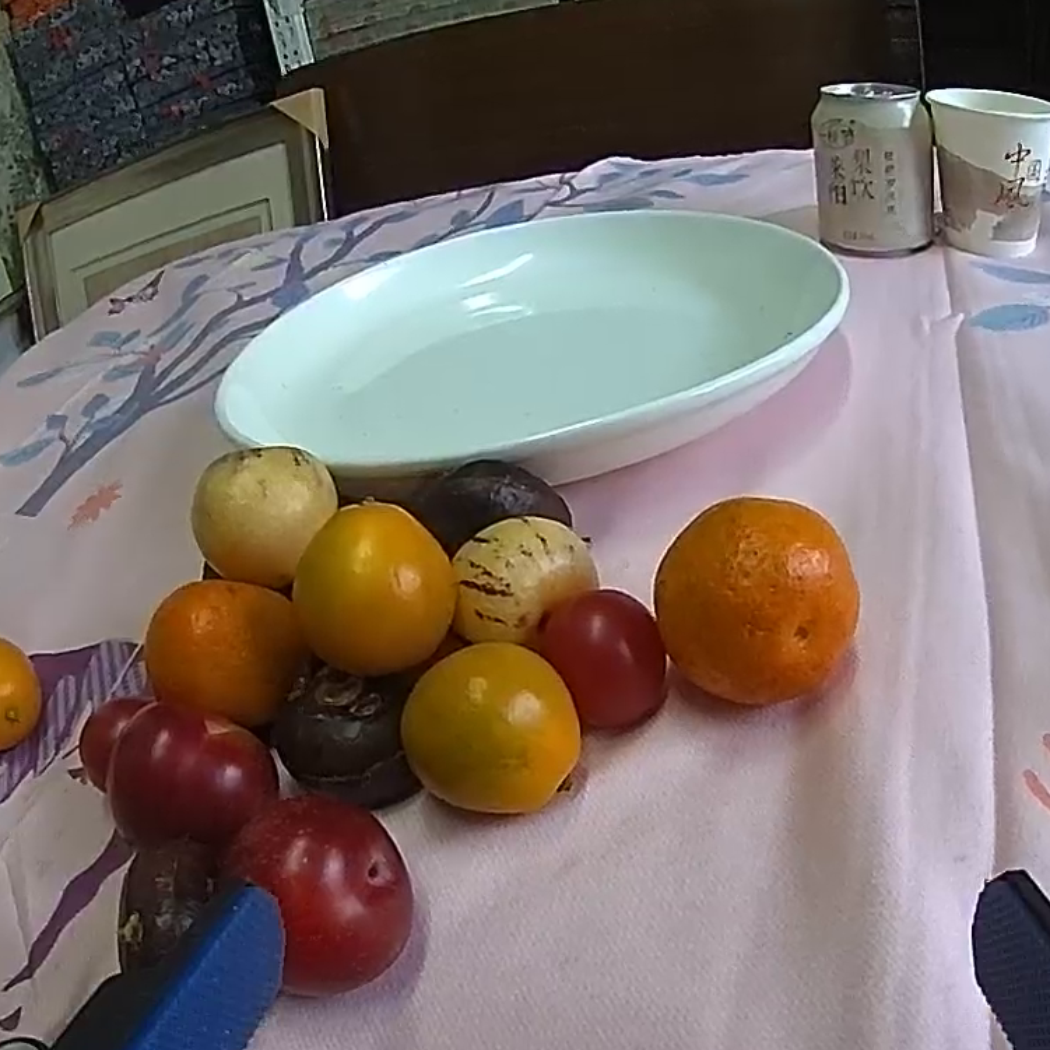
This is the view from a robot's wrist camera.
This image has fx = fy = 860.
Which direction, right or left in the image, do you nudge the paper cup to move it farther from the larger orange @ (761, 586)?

right

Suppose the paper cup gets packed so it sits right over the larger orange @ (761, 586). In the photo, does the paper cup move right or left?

left

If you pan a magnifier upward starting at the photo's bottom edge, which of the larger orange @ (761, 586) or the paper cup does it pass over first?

the larger orange

